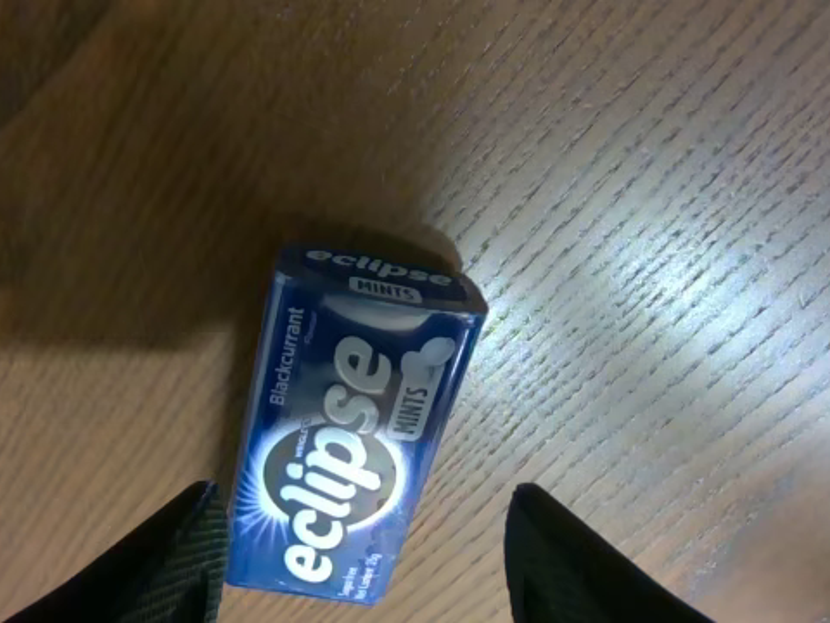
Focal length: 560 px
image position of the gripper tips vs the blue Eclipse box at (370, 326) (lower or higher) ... lower
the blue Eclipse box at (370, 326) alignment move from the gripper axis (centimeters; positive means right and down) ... [0.3, -2.7]
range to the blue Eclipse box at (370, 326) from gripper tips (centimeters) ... 3.2
